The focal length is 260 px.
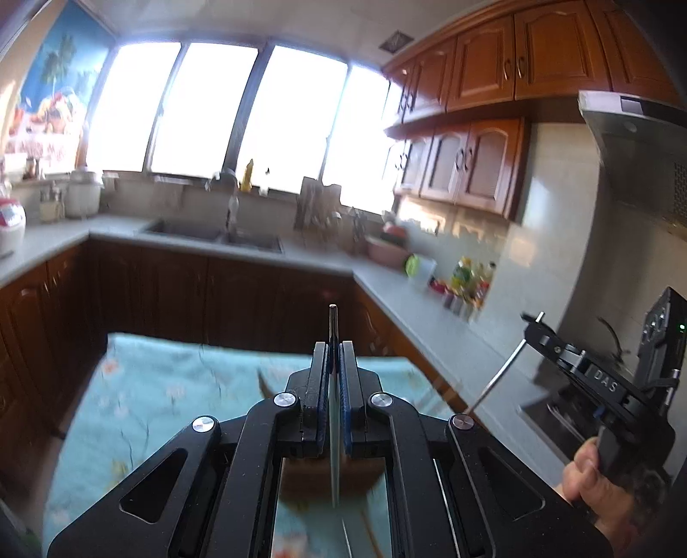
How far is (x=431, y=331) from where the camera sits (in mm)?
849

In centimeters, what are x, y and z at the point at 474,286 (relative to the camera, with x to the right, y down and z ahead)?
(69.3, 2.5, 114.5)

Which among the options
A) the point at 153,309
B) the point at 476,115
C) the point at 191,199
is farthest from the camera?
the point at 191,199

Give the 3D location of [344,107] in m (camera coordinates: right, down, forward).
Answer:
(0.104, -1.307, 1.681)

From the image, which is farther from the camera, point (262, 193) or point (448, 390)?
point (262, 193)

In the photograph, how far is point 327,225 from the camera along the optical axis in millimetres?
1581

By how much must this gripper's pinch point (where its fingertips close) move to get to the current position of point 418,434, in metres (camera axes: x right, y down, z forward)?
(0.024, 0.007, -0.070)

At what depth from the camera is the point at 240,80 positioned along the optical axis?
1.418 m

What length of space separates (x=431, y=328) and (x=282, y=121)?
1651 millimetres

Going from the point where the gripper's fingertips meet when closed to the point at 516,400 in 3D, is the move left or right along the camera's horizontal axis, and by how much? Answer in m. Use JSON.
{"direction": "right", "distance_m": 0.492}

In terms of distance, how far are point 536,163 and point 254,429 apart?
108.8 cm

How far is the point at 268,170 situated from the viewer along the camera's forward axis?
1595 millimetres

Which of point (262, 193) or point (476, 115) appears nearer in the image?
point (476, 115)

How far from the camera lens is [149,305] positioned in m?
1.115

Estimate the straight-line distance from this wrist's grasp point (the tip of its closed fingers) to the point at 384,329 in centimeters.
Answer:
88.4

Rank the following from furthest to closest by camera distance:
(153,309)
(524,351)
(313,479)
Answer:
1. (153,309)
2. (524,351)
3. (313,479)

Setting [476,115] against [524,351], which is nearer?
[524,351]

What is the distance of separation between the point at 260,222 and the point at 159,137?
104.8cm

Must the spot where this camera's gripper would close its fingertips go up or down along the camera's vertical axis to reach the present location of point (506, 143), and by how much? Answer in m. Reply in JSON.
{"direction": "up", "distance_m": 0.566}

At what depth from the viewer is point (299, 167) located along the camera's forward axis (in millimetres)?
1759

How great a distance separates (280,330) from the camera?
135.5 centimetres

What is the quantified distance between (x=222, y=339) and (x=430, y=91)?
171.0 centimetres

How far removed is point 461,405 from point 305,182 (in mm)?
1421

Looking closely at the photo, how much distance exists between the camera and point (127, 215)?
51.67 inches

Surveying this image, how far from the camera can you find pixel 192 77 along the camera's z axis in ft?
4.275

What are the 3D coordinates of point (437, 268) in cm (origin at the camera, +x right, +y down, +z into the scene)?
(64.1, -8.0, 150.6)

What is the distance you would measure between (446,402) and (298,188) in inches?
65.58
